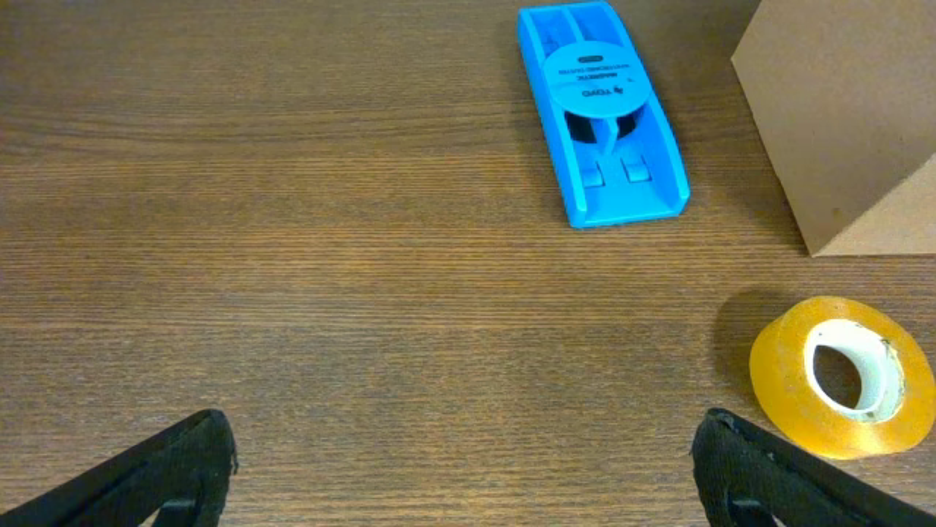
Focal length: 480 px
Prompt: Would turning the camera to the left make the yellow tape roll drift toward the edge of the frame?
Response: yes

Prompt: If I flick the box at (834, 59) sideways toward whichever left-or-right border of the image is farthest, does it go left or right?
Response: left

Prompt: Would pushing the yellow tape roll toward the gripper mean moving it leftward in the camera's view?
Response: yes

